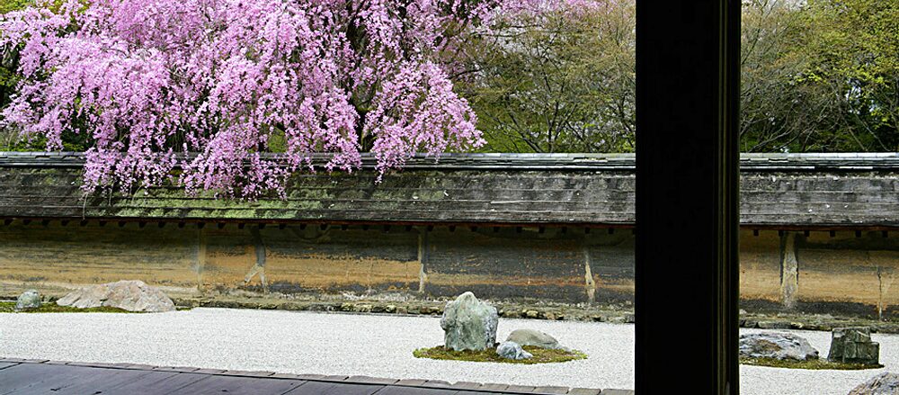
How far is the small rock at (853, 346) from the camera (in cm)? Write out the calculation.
Edges: (829, 346), (879, 346)
Real size ≈ 37.2 cm
Apparent size = 879 - 829 = 50 px
Focal length ≈ 900 px
Depth = focal length · real size / apparent size = 900 · 37.2 / 50 = 669.6 cm
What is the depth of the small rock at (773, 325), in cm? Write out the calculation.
Edges: (755, 324), (791, 324)
Real size ≈ 34.6 cm
Apparent size = 791 - 755 = 36 px
Depth = focal length · real size / apparent size = 900 · 34.6 / 36 = 865.0 cm
